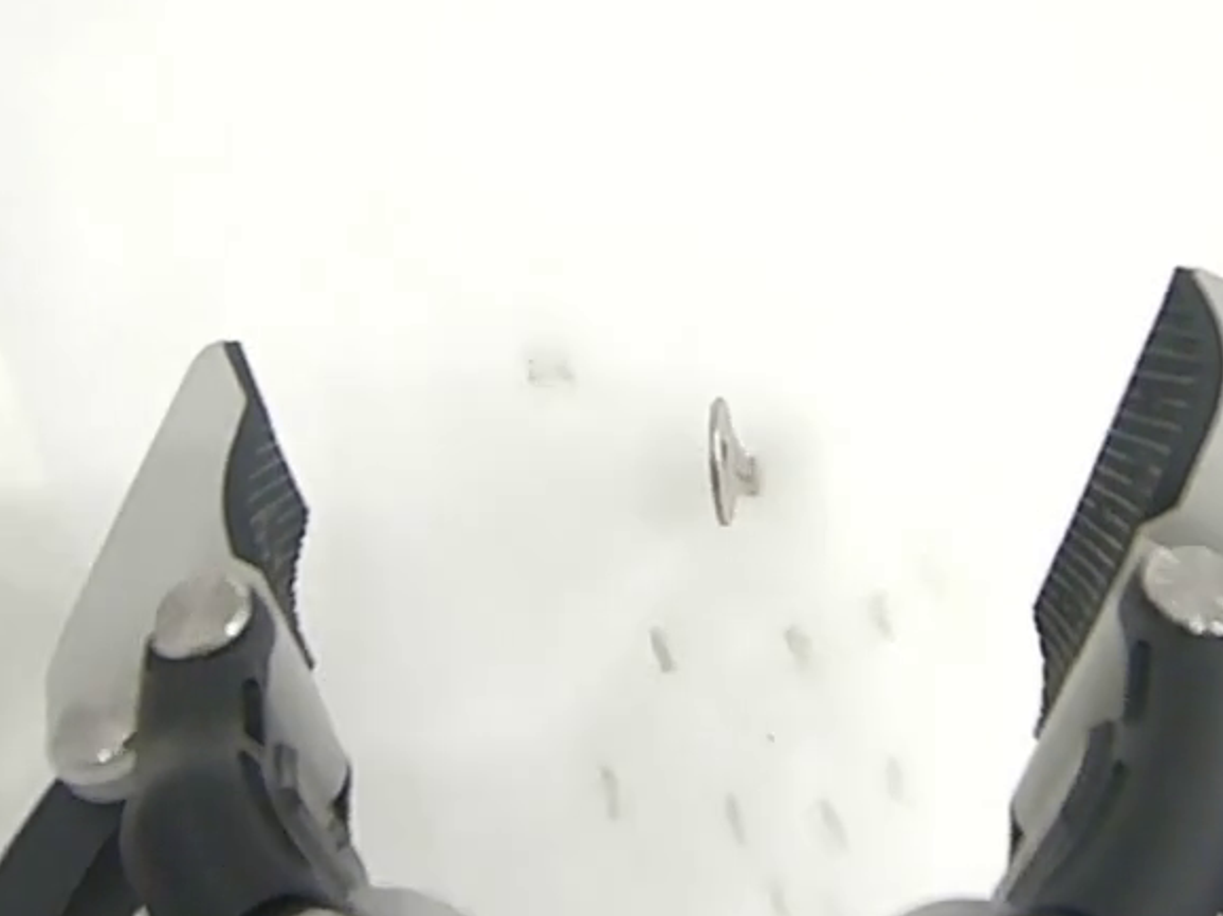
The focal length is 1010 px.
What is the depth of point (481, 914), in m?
0.156
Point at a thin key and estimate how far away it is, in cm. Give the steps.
Location: (724, 466)
Edges: (729, 406), (737, 513)
Apparent size = sqrt((737 - 729)^2 + (513 - 406)^2) = 107 px
True size ≈ 1.9 cm
Distance = focal length * true size / apparent size = 1010 * 1.9 / 107 = 17.9 cm
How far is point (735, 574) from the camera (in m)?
0.177
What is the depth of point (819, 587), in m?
0.181
